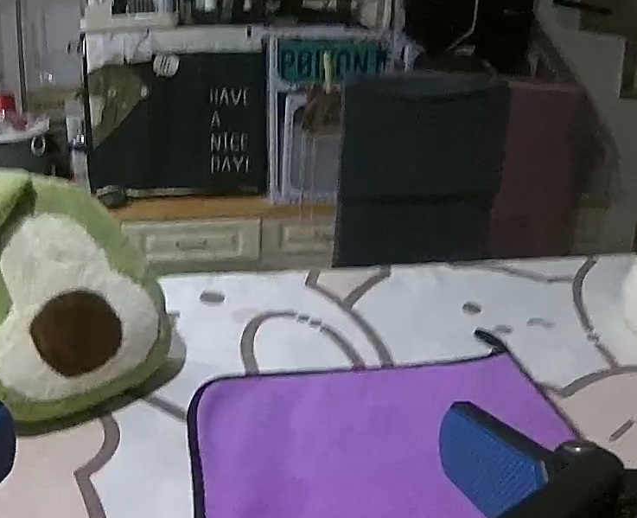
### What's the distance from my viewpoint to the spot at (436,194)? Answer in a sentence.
In this image, the depth of the spot at (436,194) is roughly 1.37 m.

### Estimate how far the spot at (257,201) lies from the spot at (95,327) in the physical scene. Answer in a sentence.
The spot at (95,327) and the spot at (257,201) sit about 1.82 m from each other.

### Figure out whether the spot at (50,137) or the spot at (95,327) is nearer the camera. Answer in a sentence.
Looking at the spot at (95,327) and the spot at (50,137), the camera sits closer to the spot at (95,327).

